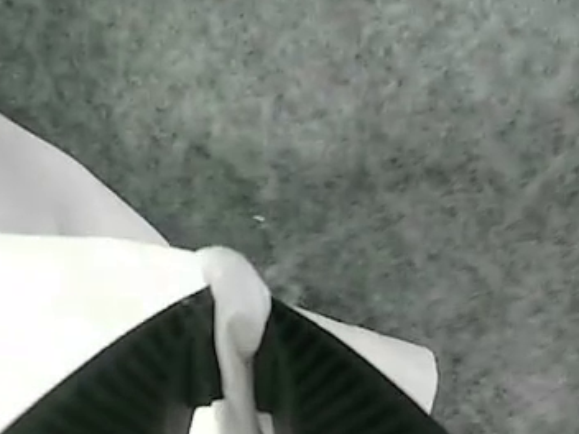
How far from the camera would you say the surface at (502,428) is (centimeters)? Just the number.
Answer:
19.4
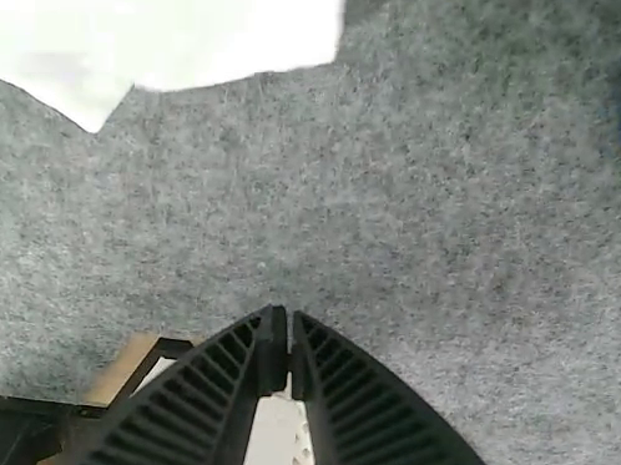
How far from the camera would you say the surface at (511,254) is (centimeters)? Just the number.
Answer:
20.1
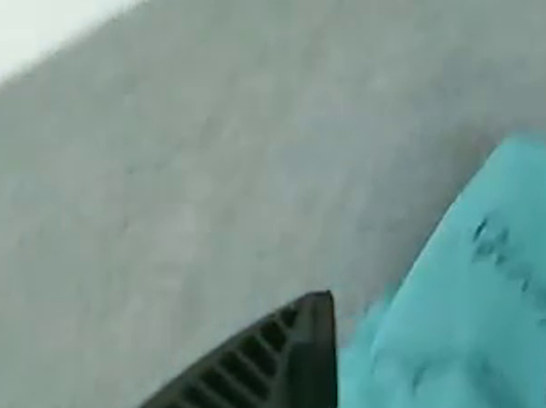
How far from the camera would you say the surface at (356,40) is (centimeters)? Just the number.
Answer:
39.3
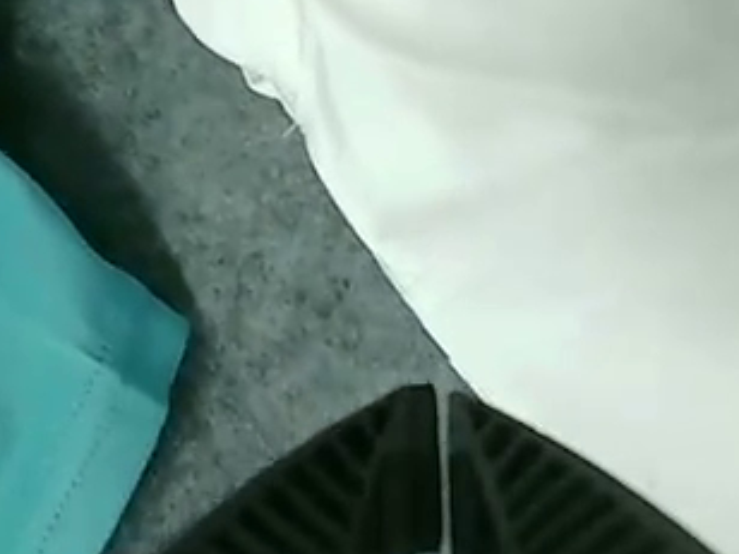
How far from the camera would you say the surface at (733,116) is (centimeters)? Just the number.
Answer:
20.6
